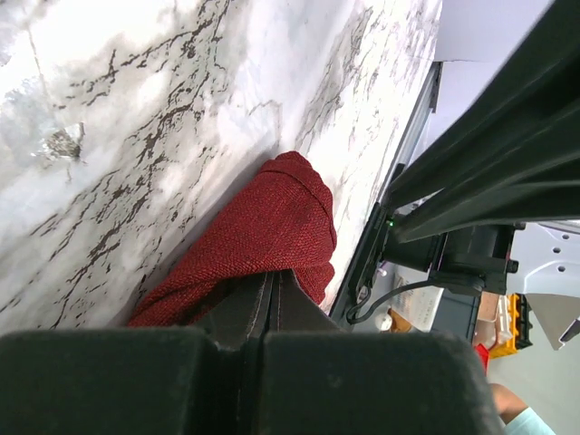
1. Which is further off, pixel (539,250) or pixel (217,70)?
pixel (539,250)
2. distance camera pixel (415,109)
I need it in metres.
0.489 metres
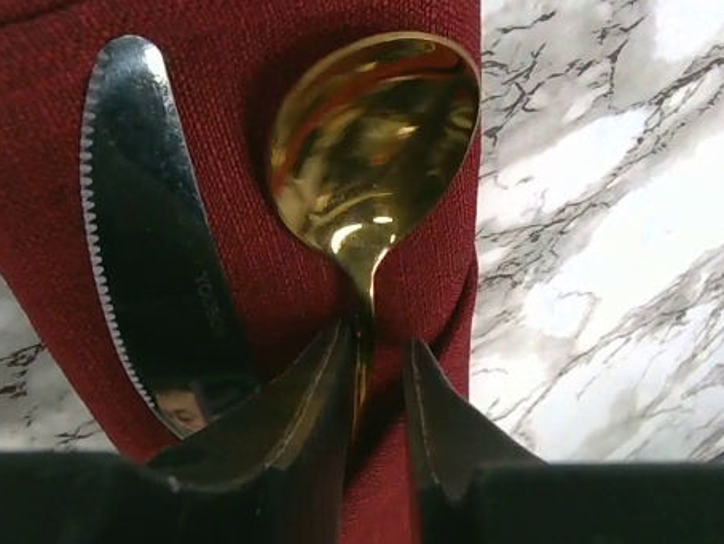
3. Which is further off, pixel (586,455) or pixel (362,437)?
pixel (586,455)
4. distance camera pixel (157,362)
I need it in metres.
0.121 metres
